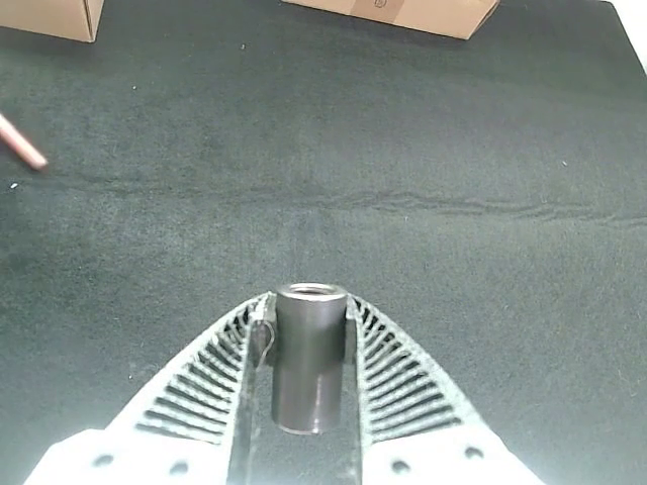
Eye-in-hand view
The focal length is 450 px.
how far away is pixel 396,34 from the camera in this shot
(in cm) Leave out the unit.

41.8

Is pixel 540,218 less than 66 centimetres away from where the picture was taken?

yes

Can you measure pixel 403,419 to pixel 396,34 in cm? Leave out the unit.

40.3

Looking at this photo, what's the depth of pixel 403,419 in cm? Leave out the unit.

8.6

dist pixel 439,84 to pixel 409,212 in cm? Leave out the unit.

14.3

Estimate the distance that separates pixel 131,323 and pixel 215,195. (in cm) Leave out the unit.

9.5

